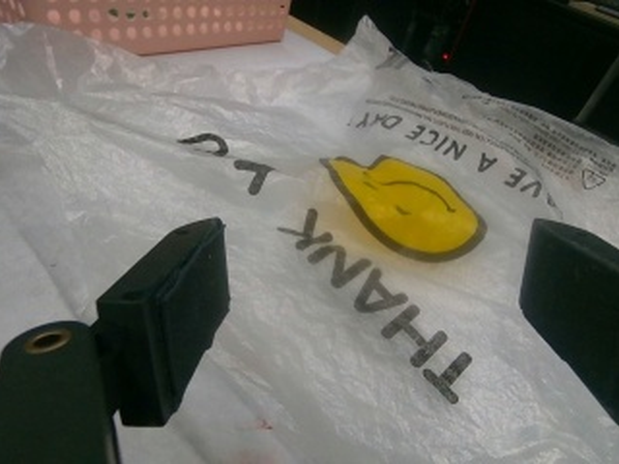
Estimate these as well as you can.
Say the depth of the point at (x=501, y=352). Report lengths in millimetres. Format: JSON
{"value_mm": 215}
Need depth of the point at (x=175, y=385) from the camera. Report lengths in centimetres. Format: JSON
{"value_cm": 7.3}
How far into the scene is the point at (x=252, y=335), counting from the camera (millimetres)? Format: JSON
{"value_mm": 196}
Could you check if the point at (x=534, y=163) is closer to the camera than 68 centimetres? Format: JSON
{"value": true}
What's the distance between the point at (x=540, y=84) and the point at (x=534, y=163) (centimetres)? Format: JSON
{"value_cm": 150.0}
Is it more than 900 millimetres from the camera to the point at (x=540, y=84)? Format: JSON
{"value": true}
